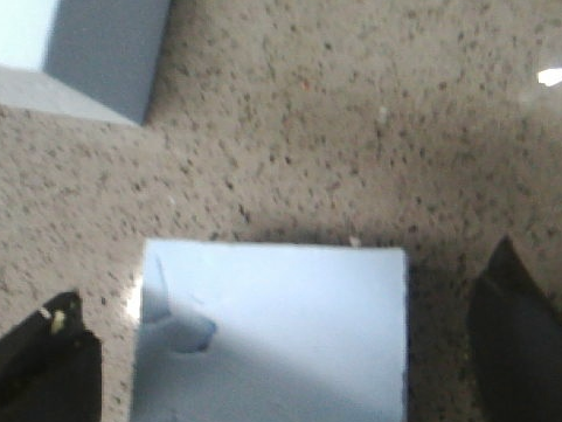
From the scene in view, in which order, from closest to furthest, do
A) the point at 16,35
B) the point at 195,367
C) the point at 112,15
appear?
1. the point at 195,367
2. the point at 16,35
3. the point at 112,15

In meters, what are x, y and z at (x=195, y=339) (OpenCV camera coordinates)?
(-0.019, 0.028, 0.128)

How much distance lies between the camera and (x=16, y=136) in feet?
0.698

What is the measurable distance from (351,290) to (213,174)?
0.285 feet

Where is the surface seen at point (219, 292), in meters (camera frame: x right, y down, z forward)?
(-0.014, 0.018, 0.129)

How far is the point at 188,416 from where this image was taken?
126mm

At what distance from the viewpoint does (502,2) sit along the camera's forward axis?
182 millimetres

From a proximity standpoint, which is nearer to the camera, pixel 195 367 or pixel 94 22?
pixel 195 367

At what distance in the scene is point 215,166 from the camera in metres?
0.196

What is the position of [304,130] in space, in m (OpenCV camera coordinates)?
(0.008, -0.027, 0.191)

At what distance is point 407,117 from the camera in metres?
0.184

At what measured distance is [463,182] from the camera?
179 millimetres

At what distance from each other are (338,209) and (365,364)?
0.237 feet

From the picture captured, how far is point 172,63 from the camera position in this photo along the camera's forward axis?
0.204 m

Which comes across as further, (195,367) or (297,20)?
(297,20)

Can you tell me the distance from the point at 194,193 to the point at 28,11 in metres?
0.077

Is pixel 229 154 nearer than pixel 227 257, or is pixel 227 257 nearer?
pixel 227 257

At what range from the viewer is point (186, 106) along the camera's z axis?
200 mm

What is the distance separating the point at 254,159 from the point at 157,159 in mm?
35

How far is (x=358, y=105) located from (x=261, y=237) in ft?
0.176

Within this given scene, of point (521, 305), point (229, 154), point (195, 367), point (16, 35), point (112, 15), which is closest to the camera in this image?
point (521, 305)

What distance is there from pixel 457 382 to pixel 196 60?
5.29 inches

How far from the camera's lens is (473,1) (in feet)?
0.603
